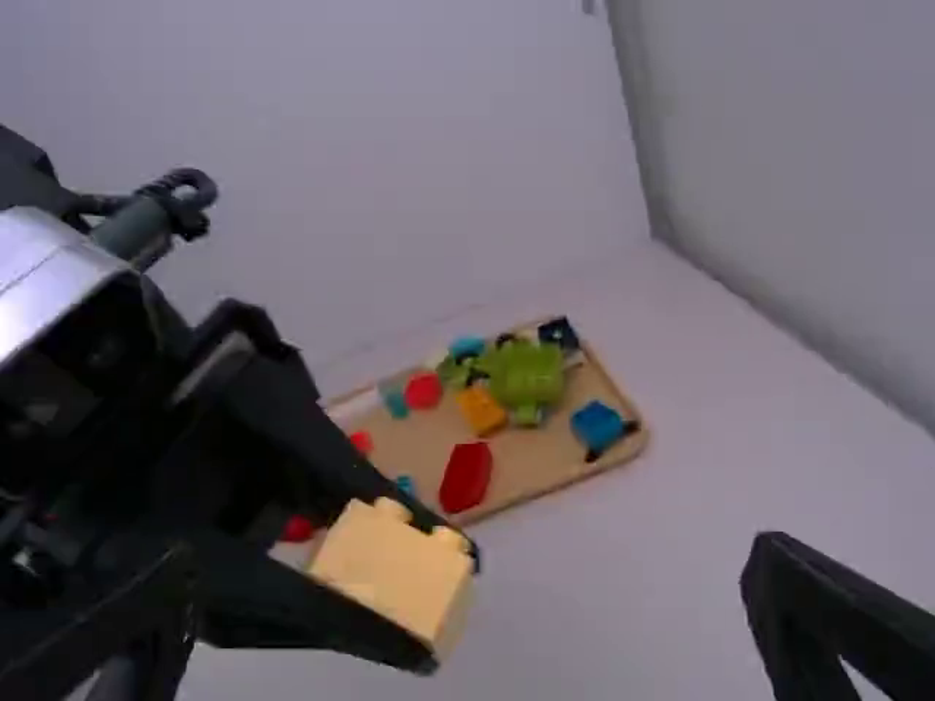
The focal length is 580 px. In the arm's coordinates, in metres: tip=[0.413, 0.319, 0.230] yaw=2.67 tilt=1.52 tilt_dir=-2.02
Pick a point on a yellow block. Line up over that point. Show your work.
Yellow block: at (390, 570)
Where the gripper would land: below the picture
Gap right in the picture ≈ -0.027 m
Gap up in the picture ≈ 0.023 m
Picture right, in the arm's axes = (cos(yaw), sin(yaw)) = (cos(2.67), sin(2.67)) = (-0.891, 0.454)
Picture up, in the arm's axes = (-sin(yaw), cos(yaw)) = (-0.454, -0.891)
Move = gap right * picture right + gap up * picture up = -0.027 * (-0.891, 0.454) + 0.023 * (-0.454, -0.891) = (0.014, -0.033) m
Target = tip + move = (0.413, 0.319) + (0.014, -0.033) = (0.427, 0.286) m
Length of the move = sqrt(0.014^2 + (-0.033)^2) = 0.036 m
Lined up before moving (within 0.02 m)? 0.036 >= 0.02, so no
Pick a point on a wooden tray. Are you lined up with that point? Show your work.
Wooden tray: at (547, 460)
Where the gripper would land: below the picture
Gap right in the picture ≈ -0.013 m
Gap up in the picture ≈ 0.325 m
Picture right, in the arm's axes = (cos(yaw), sin(yaw)) = (cos(2.67), sin(2.67)) = (-0.891, 0.454)
Picture up, in the arm's axes = (-sin(yaw), cos(yaw)) = (-0.454, -0.891)
Move = gap right * picture right + gap up * picture up = -0.013 * (-0.891, 0.454) + 0.325 * (-0.454, -0.891) = (-0.136, -0.295) m
Target = tip + move = (0.413, 0.319) + (-0.136, -0.295) = (0.277, 0.024) m
Length of the move = sqrt((-0.136)^2 + (-0.295)^2) = 0.325 m
Lined up (within 0.02 m)? 0.325 >= 0.02, so no
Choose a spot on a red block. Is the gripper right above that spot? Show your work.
Red block: at (468, 479)
Where the gripper would land: below the picture
Gap right in the picture ≈ -0.078 m
Gap up in the picture ≈ 0.301 m
Picture right, in the arm's axes = (cos(yaw), sin(yaw)) = (cos(2.67), sin(2.67)) = (-0.891, 0.454)
Picture up, in the arm's axes = (-sin(yaw), cos(yaw)) = (-0.454, -0.891)
Move = gap right * picture right + gap up * picture up = -0.078 * (-0.891, 0.454) + 0.301 * (-0.454, -0.891) = (-0.067, -0.304) m
Target = tip + move = (0.413, 0.319) + (-0.067, -0.304) = (0.346, 0.015) m
Length of the move = sqrt((-0.067)^2 + (-0.304)^2) = 0.311 m
Lined up (within 0.02 m)? 0.311 >= 0.02, so no
